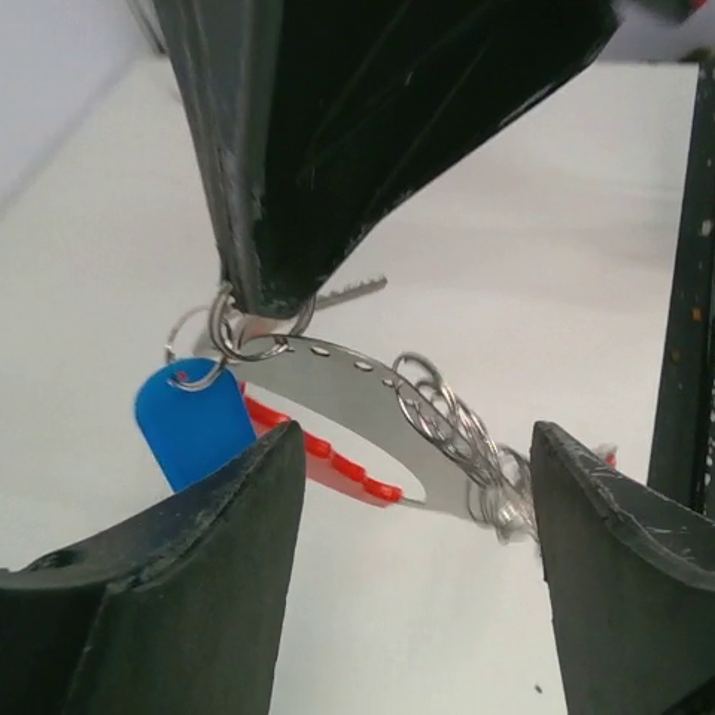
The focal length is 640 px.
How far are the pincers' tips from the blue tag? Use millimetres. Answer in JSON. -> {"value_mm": 49}
